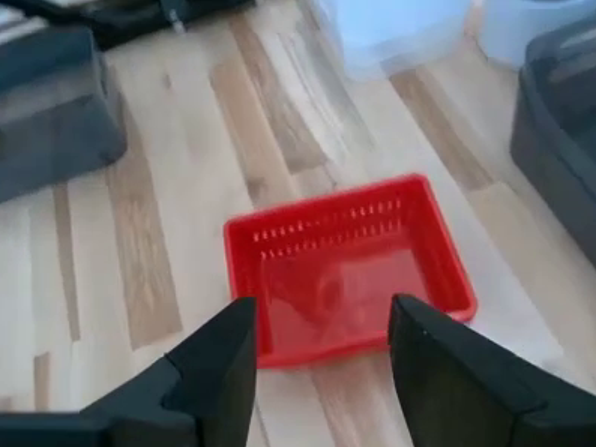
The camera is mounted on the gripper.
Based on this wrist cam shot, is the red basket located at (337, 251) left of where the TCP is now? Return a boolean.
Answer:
False
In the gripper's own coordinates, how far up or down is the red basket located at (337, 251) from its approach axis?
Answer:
Down by 4.0 inches
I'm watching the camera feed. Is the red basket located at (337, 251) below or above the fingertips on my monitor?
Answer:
Above
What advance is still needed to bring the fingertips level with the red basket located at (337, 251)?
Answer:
11.1 inches
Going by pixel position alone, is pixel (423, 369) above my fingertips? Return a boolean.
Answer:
False
